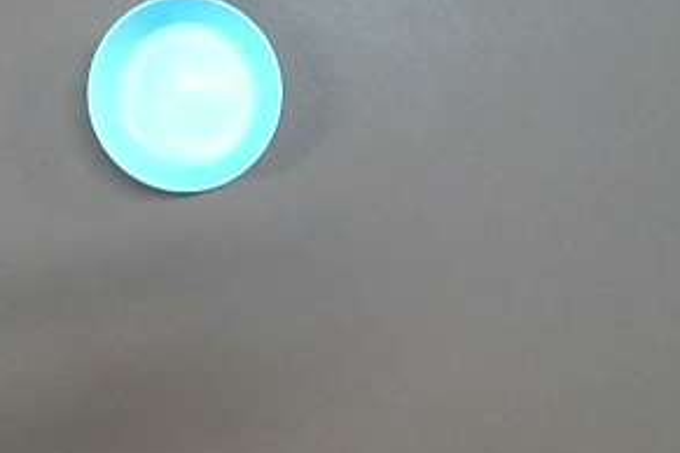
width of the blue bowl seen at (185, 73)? 4.9 in
